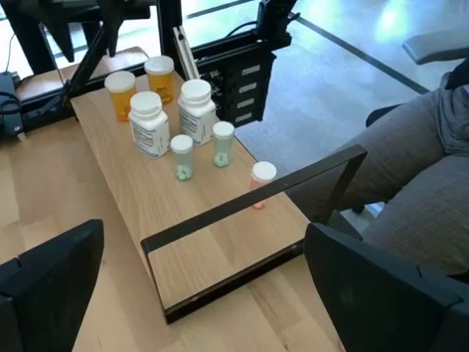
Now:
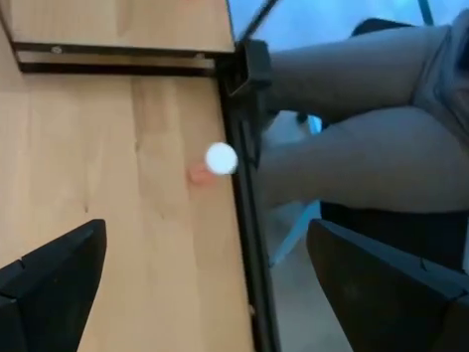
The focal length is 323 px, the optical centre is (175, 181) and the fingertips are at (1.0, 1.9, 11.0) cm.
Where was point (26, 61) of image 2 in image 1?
[170, 312]
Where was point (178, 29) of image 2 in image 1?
[268, 236]
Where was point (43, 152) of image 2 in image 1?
out of view
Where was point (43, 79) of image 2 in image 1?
[184, 321]
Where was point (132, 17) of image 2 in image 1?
[232, 244]
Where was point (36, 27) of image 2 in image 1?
[175, 288]
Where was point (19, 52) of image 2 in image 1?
[168, 310]
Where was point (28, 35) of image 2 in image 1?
[172, 297]
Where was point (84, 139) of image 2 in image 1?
out of view
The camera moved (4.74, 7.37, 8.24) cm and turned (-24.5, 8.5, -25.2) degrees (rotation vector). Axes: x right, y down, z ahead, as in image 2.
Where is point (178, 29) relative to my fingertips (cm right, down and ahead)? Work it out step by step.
Match in image 1: (268, 236)
Lens distortion: small
Corrected for the turn = (268, 236) rotated by (24.5, -8.5, 25.2) degrees = (217, 124)
Parallax in y = 124 - 29 = 95 px
Pixels from centre = 124 - 181 = -57 px
Depth = (focal length * move down - pixels from centre * move ahead) / parallax = (323 * 7.37 - (-57) * 8.24) / 95 = (2380.51 - (-469.68)) / 95 = 2850.19 / 95 = 30.0 cm
Right of the camera = (x - centre x) * depth / focal length = (178 - 175) * 30.0 / 323 = 0.3 cm
Down from the camera = (y - centre y) * depth / focal length = (29 - 181) * 30.0 / 323 = -14.1 cm
Offset = (right, down, depth) - fingertips = (0.3, -14.1, 30.0) - (1.0, 1.9, 11.0) = (-0.7, -16.0, 19.0) cm
Would the fingertips close on that exact spot? no
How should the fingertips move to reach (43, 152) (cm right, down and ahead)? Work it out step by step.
Match in image 1: out of view, so can't triangulate
Depth: about 28.7 cm
Right of the camera = (x - centre x) * depth / focal length = (43 - 175) * 28.7 / 323 = -11.7 cm
Down from the camera = (y - centre y) * depth / focal length = (152 - 181) * 28.7 / 323 = -2.6 cm
Offset = (right, down, depth) - fingertips = (-11.7, -2.6, 28.7) - (1.0, 1.9, 11.0) = (-12.7, -4.5, 17.7) cm
Would the fingertips close on that exact spot? no
